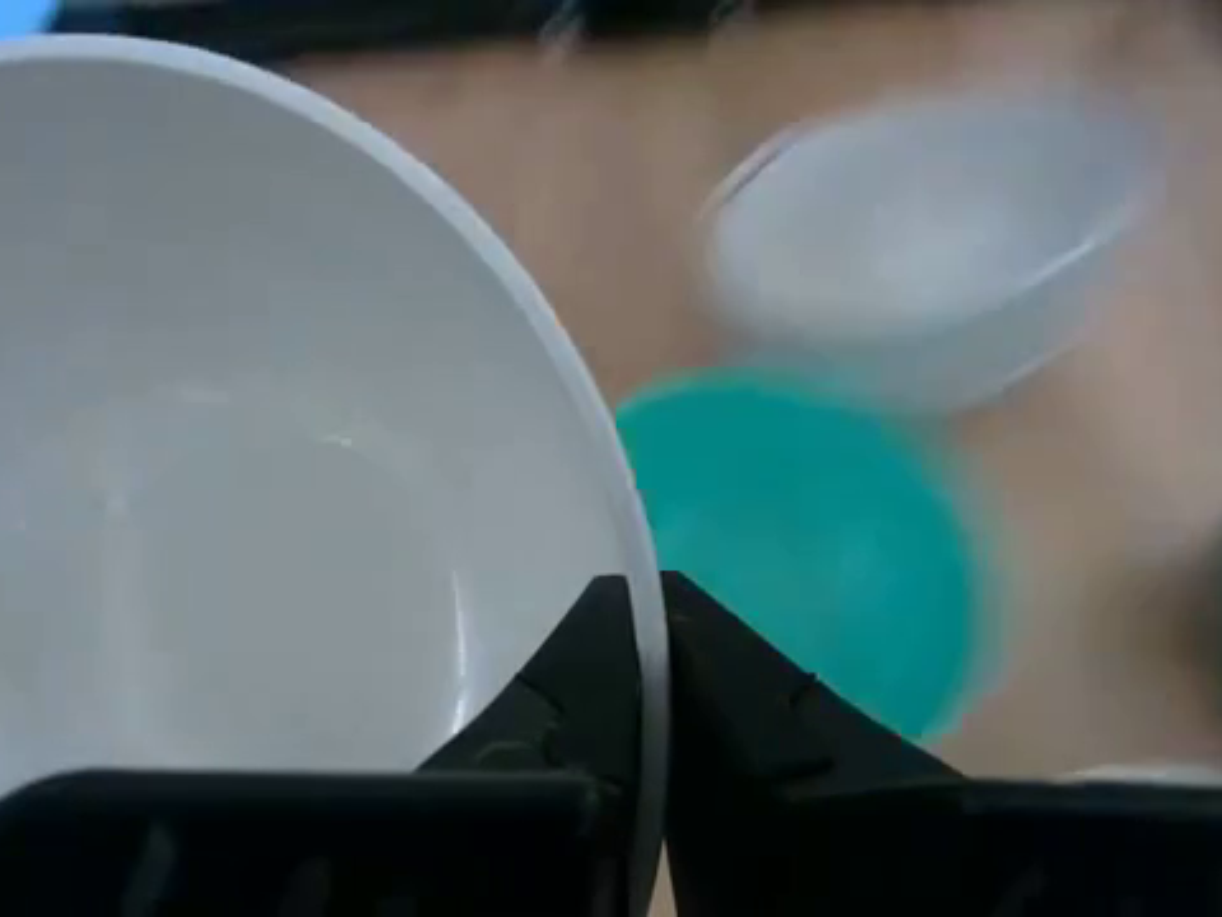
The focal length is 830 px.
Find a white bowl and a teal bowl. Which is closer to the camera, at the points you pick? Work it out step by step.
White bowl: at (189, 500), depth ≈ 13.9 cm
Teal bowl: at (800, 510), depth ≈ 32.4 cm
Compare the depths: 13.9 < 32.4
Answer: white bowl
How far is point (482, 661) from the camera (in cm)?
13.3
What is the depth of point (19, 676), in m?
0.137
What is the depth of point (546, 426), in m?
0.112
